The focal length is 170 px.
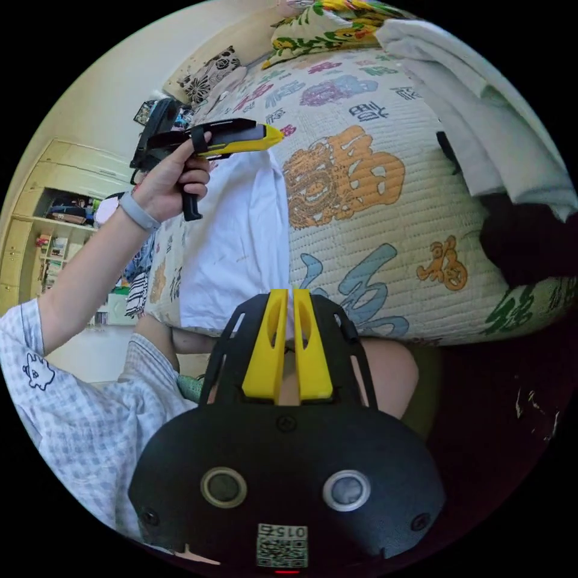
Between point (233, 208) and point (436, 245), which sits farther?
point (233, 208)

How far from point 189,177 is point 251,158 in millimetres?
130

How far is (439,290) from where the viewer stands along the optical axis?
0.363 feet

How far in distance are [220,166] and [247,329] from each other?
39.8cm

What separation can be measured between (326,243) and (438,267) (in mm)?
106

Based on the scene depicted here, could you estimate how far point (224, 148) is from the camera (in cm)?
16.2

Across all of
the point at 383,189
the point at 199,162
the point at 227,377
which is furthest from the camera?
the point at 199,162

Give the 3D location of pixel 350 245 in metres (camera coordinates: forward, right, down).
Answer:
(0.148, 0.056, -0.044)

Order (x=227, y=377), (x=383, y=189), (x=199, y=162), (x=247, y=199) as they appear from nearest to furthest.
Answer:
(x=227, y=377)
(x=383, y=189)
(x=199, y=162)
(x=247, y=199)

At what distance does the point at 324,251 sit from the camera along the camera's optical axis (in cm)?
16.0

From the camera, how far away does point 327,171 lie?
6.42 inches

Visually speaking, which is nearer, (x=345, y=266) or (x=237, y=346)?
(x=237, y=346)

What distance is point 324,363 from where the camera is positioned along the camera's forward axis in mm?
69

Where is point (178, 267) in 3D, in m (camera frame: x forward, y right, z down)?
(0.356, -0.270, -0.062)

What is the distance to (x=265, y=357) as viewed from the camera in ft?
0.233

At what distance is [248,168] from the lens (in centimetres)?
24.1

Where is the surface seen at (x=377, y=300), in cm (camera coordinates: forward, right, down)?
(13.8, 7.8, 0.7)

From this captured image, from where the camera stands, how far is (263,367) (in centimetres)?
6.7

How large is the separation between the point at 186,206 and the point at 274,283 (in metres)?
0.168

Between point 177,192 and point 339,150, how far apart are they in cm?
22.0

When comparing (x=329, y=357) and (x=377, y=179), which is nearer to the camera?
(x=329, y=357)

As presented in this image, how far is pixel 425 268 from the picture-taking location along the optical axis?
0.116m

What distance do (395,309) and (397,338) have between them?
3.8 centimetres
